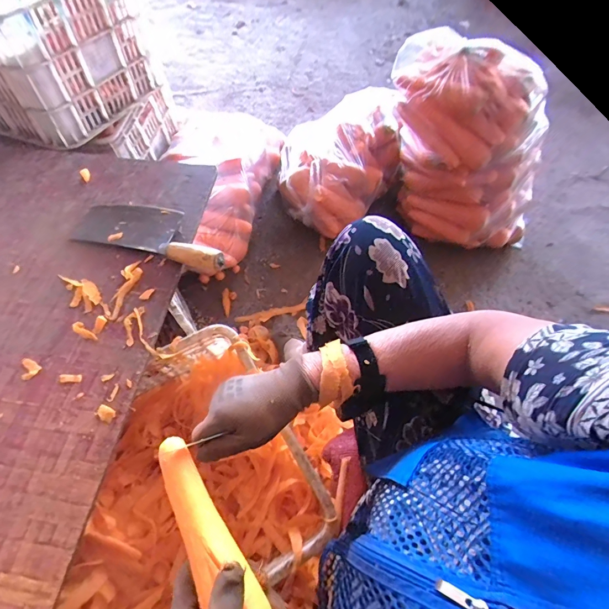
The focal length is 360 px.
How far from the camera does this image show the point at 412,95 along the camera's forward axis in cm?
76.2

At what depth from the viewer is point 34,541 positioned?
1.277ft

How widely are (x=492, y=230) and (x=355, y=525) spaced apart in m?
0.77

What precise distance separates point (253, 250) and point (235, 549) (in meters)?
0.79

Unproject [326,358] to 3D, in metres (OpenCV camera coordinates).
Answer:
(0.025, 0.060, 0.394)

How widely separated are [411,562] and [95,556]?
46.2 cm

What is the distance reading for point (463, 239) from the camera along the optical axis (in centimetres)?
88.6

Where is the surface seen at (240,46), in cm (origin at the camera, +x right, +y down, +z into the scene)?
(-25.1, -101.4, 139.5)

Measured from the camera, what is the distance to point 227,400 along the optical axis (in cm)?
36.4

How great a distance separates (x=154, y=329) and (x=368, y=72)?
1.31 meters

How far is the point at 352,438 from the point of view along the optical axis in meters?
0.54

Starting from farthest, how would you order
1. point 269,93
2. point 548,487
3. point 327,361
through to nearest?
1. point 269,93
2. point 327,361
3. point 548,487

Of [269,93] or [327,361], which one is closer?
[327,361]

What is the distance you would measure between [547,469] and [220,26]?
1.81 m

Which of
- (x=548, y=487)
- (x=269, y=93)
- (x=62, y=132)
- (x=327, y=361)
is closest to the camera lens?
(x=548, y=487)

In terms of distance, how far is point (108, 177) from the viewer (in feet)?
2.08

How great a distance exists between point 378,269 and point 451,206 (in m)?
0.48

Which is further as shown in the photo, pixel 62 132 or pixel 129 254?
pixel 62 132

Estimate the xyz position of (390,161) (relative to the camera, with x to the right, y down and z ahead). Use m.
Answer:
(0.220, -0.366, 0.910)

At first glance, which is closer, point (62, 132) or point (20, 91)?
point (20, 91)

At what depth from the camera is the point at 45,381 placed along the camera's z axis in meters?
0.47

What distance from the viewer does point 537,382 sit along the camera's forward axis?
284 millimetres

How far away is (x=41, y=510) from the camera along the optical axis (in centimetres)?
40.2
